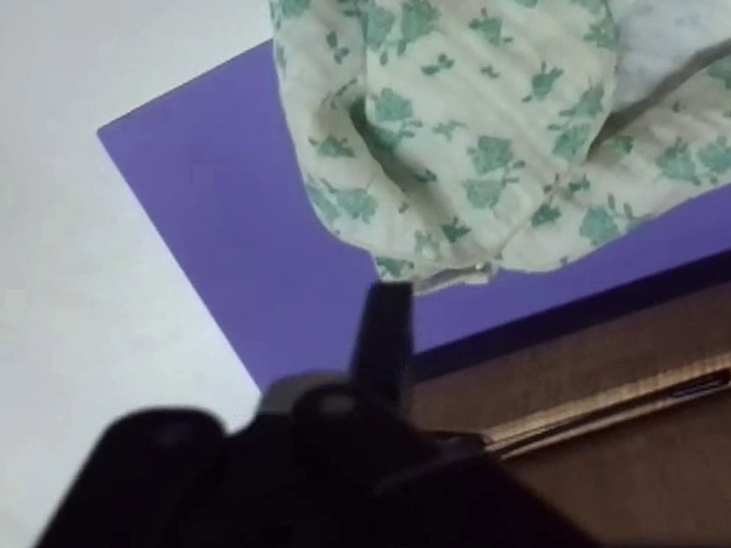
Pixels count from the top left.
From this vantage point, how far off is the spot at (157, 424)?
approximately 0.11 m
Could you estimate how far the spot at (329, 531) is from the camera?
approximately 0.12 m
Give me the range from the camera to the spot at (308, 238).
approximately 0.34 m
Distance, the spot at (308, 238) to the spot at (633, 0)?
approximately 0.14 m
I'm wondering how far the spot at (157, 424) is from the spot at (120, 192).
approximately 0.24 m
